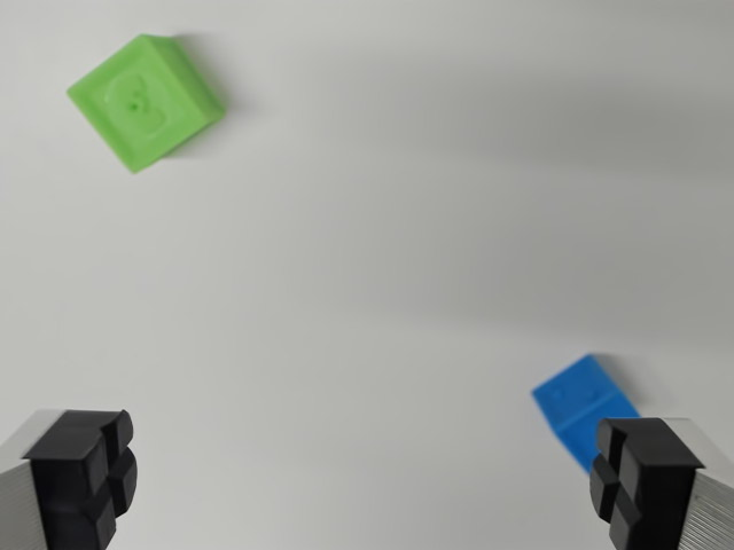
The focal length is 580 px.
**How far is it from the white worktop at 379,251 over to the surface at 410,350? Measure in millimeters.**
80 mm.

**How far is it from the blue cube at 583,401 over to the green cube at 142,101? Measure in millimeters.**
336 mm.

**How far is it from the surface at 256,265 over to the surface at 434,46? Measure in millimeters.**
185 mm.

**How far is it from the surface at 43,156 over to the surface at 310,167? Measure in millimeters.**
171 mm.

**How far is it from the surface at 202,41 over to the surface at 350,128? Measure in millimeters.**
103 mm.

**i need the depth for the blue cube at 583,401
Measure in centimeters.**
40.1 cm.

